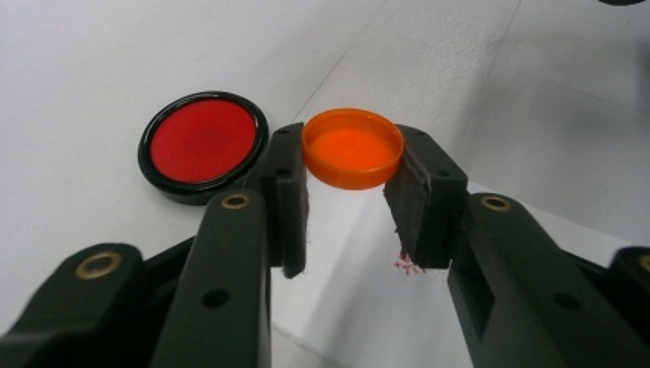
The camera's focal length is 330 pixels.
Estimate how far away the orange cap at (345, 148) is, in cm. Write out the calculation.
Real span ≈ 2.6 cm
Edge pixels: (304, 148), (403, 148)
Span in pixels = 403 − 304 = 99 px
Distance from the camera = focal length × real span / span in pixels = 330 × 2.6 / 99 = 8.7 cm
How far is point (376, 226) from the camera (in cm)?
16.2
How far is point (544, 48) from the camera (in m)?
0.23
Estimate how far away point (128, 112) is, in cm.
20.4
